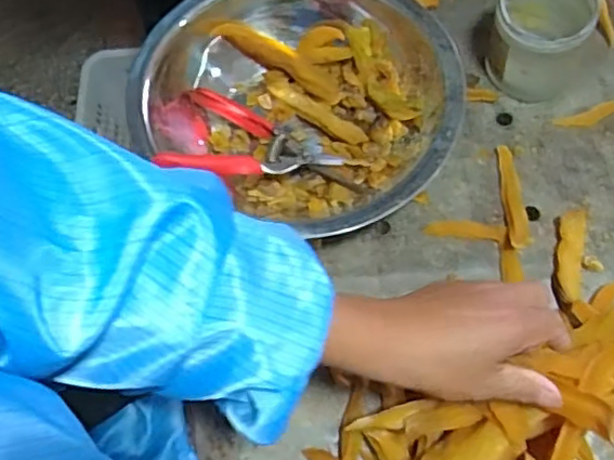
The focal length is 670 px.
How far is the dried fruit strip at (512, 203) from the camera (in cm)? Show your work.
Endpoints: (502, 145), (522, 249)
Actual size ≈ 9.1 cm
Size in the image = √((522 − 502)² + (249 − 145)²) = 106 px
Depth = focal length × actual size / size in the image = 670 × 9.1 / 106 = 57.5 cm
